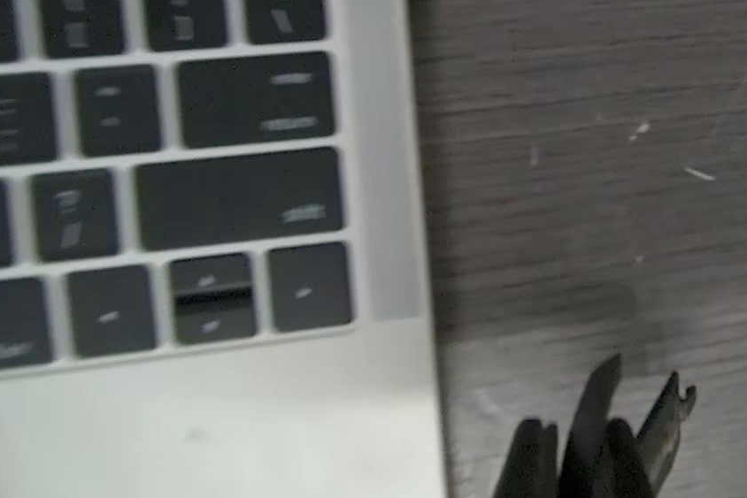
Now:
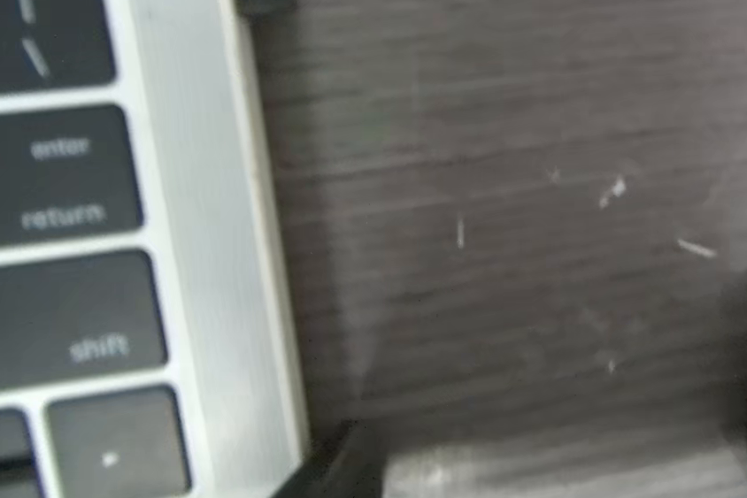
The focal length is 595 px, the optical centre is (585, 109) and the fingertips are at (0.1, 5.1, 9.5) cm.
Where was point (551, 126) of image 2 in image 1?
[597, 82]
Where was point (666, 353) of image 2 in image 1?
[678, 251]
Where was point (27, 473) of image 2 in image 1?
[248, 300]
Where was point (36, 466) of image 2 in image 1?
[253, 296]
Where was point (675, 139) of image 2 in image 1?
[683, 94]
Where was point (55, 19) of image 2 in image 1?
out of view
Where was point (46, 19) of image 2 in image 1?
out of view
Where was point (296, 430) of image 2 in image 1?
[425, 282]
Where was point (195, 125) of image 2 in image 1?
[373, 67]
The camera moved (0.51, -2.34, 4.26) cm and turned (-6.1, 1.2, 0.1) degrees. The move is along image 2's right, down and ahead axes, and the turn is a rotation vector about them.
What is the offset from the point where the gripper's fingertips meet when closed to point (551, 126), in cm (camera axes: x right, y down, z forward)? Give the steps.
In image 1: (597, 82)
Lens distortion: small
Without the rotation = (597, 82) rotated by (6.1, -1.2, -0.1) degrees = (584, 18)
Disparity in y = 18 - 126 = -108 px
Pixels from centre = 18 - 109 = -91 px
Depth = (focal length × move down - pixels from centre × move ahead) / disparity = (595 × (-2.34) - (-91) × 4.26) / (-108) = (-1392.3 - (-387.66)) / (-108) = -1004.64 / (-108) = 9.3 cm
Right of the camera = (x - centre x) × depth / focal length = (551 - 585) × 9.3 / 595 = -0.5 cm
Down from the camera = (y - centre y) × depth / focal length = (126 - 109) × 9.3 / 595 = 0.3 cm
From the fingertips = (right, down, depth) - fingertips = (-0.5, 0.3, 9.3) - (0.1, 5.1, 9.5) = (-0.6, -4.8, -0.2) cm
Would the fingertips close on that exact spot? no
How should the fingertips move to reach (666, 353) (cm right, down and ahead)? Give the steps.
In image 1: (678, 251)
Lens distortion: small
Without the rotation = (678, 251) rotated by (6.1, -1.2, -0.1) degrees = (664, 185)
Disparity in y = 185 - 353 = -168 px
Pixels from centre = 185 - 109 = 76 px
Depth = (focal length × move down - pixels from centre × move ahead) / disparity = (595 × (-2.34) - 76 × 4.26) / (-168) = (-1392.3 - 323.76) / (-168) = -1716.06 / (-168) = 10.2 cm
Right of the camera ≈ 1.4 cm
Down from the camera ≈ 3.9 cm
From the fingertips = (right, down, depth) - fingertips = (1.4, 3.9, 10.2) - (0.1, 5.1, 9.5) = (1.3, -1.2, 0.7) cm
Would the fingertips close on that exact spot? maybe
